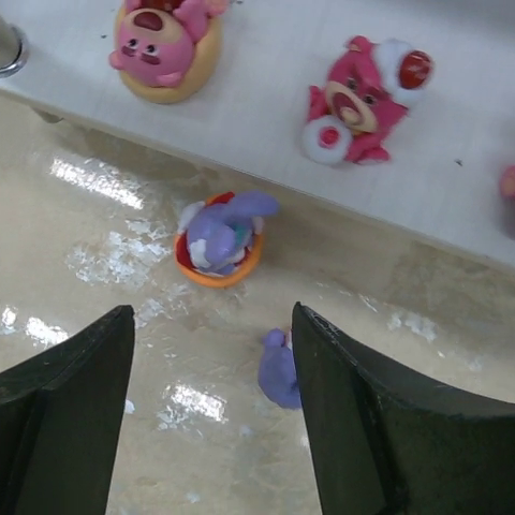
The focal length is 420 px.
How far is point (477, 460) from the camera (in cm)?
4.9
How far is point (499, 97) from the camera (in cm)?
20.7
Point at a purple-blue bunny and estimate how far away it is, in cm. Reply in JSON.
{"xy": [277, 378], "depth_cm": 21.1}
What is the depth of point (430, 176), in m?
0.207
